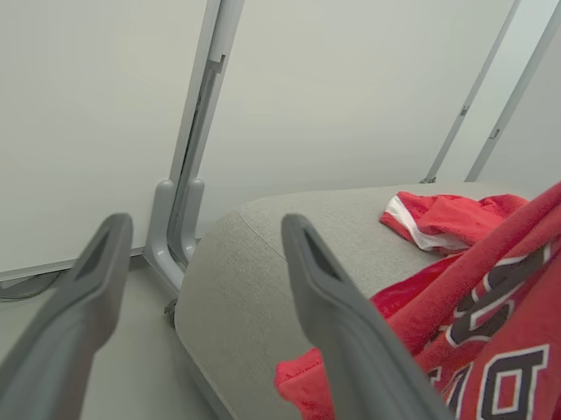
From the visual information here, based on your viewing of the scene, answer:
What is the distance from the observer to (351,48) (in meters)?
0.946

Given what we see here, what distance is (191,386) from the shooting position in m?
0.673

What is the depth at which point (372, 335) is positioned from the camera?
72mm

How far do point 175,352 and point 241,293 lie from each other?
1.030 feet

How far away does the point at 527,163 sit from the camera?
136.0 centimetres

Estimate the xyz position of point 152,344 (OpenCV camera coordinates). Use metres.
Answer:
(-0.236, 0.251, 0.722)

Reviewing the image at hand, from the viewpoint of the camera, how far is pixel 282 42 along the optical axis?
2.632 ft

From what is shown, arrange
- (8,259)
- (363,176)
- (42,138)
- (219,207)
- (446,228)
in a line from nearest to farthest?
(446,228)
(42,138)
(8,259)
(219,207)
(363,176)

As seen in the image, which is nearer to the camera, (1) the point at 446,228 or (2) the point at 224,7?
(1) the point at 446,228

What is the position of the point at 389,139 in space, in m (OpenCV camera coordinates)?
(0.330, -0.216, 1.280)

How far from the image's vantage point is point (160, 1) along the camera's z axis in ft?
1.966

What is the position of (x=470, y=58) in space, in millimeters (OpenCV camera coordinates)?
(595, -481, 1335)

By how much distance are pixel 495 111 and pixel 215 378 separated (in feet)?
4.279

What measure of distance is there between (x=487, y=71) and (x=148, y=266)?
1.268 metres

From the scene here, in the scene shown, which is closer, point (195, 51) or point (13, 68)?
point (13, 68)

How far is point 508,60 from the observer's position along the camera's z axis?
1.362 meters

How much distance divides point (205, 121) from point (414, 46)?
0.651m

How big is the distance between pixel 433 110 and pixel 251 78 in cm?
77.8

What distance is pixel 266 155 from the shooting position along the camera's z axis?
0.948m

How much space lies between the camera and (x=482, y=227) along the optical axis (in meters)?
0.482

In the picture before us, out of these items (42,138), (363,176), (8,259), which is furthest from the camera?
(363,176)

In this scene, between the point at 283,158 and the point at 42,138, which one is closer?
the point at 42,138

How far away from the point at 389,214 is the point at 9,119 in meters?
0.562
